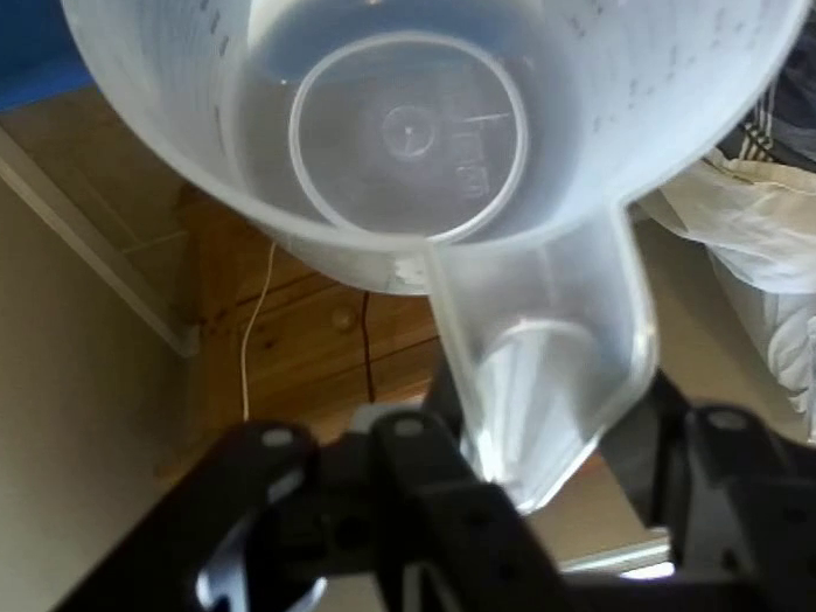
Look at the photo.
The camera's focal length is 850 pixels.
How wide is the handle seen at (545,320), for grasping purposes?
approx. 0.035 metres
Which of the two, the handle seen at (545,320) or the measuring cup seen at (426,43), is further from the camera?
the measuring cup
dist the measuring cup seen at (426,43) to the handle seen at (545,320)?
approx. 0.118 metres
